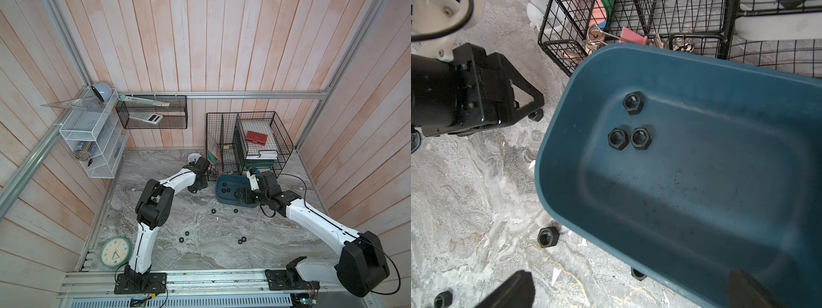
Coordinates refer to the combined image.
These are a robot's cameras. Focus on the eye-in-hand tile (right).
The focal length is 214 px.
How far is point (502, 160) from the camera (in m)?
0.303
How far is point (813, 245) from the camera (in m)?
0.166
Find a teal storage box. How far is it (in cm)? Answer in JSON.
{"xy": [719, 176], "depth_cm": 21.6}
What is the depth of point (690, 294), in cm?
14.4
